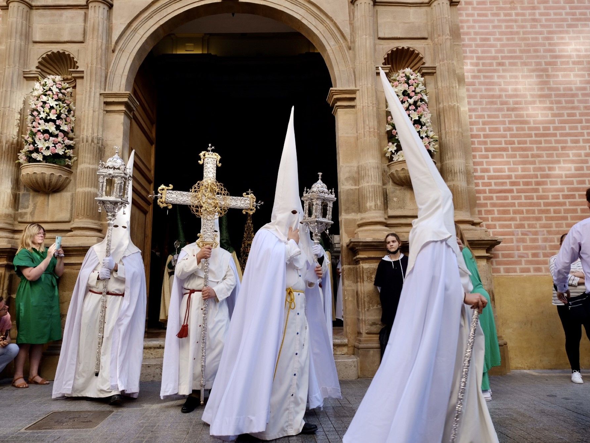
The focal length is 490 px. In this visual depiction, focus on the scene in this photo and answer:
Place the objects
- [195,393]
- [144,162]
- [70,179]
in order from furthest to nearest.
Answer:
[144,162] → [70,179] → [195,393]

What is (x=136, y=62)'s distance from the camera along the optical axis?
25.0 ft

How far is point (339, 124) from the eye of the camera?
7.46 m

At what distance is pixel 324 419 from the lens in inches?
166

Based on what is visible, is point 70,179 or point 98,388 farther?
point 70,179

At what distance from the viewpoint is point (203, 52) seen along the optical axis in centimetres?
1137

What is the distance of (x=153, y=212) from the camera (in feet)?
34.6

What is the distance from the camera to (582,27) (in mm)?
8141

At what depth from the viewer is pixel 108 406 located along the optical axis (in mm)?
4808

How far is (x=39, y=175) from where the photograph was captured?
268 inches

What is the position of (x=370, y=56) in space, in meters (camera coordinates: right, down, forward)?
(1.14, -2.49, 7.40)

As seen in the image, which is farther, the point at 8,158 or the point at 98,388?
the point at 8,158

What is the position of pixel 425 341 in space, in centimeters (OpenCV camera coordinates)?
(78, 72, 294)

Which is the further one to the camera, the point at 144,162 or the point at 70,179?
the point at 144,162

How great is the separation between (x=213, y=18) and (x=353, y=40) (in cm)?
395

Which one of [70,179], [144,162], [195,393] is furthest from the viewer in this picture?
[144,162]

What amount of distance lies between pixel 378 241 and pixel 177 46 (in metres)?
7.41

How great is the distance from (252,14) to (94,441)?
27.2 feet

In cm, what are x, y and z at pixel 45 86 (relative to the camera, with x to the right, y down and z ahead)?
(-367, -198, 711)

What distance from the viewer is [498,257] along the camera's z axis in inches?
289

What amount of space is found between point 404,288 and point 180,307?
105 inches

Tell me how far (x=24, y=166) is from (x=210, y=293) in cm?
391

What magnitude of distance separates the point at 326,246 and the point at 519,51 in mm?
4585
